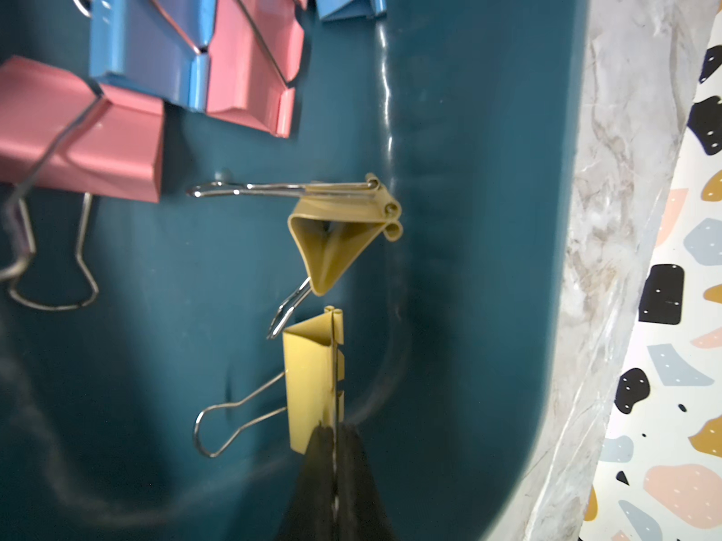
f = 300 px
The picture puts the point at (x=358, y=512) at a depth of 2.5 inches.
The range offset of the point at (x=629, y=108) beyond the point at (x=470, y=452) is 4.4 inches.
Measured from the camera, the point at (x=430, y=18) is 4.1 inches away.
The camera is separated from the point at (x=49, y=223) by 3.0 inches.
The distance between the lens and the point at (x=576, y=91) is 3.2 inches.
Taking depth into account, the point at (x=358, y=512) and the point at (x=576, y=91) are 4.2 inches apart.
